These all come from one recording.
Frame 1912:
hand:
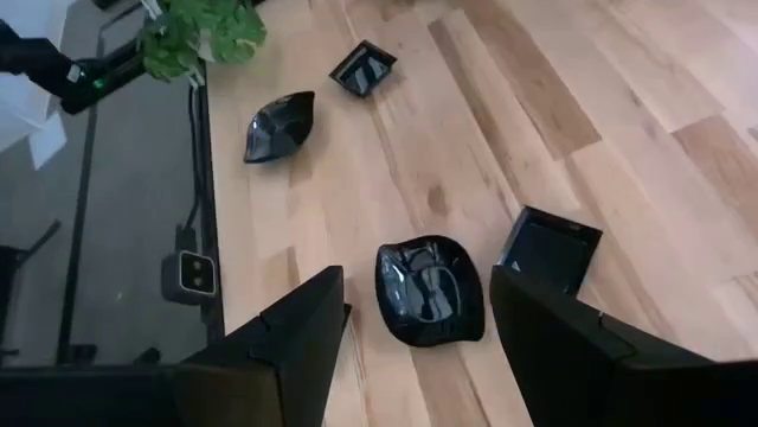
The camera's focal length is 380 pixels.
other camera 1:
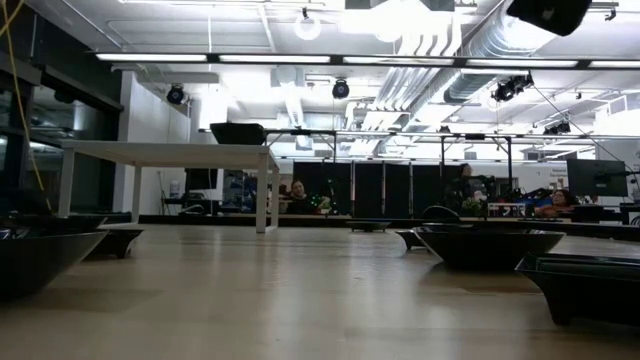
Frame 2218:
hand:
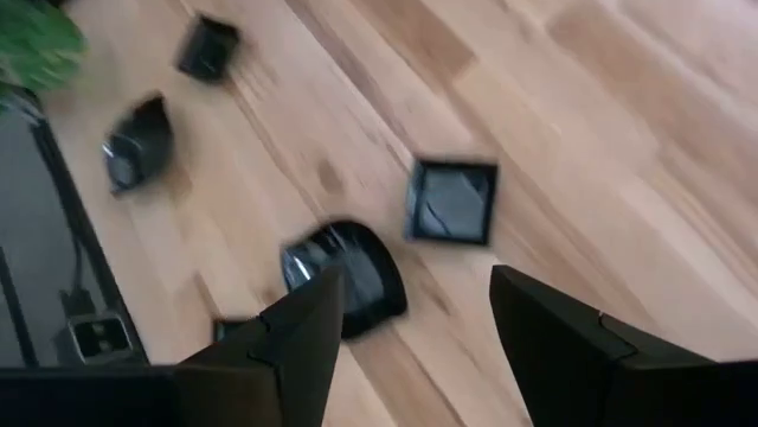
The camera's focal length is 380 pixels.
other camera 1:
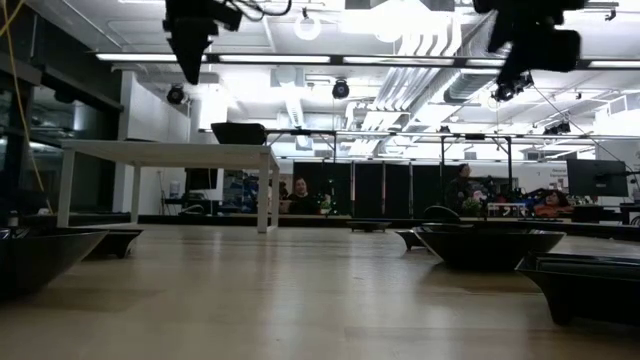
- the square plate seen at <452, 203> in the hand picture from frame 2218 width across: 6.0 centimeters
